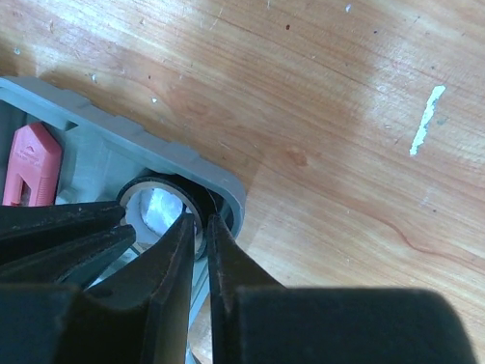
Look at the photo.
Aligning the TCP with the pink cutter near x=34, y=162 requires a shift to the left.
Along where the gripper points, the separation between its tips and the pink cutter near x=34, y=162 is 3.3 cm.
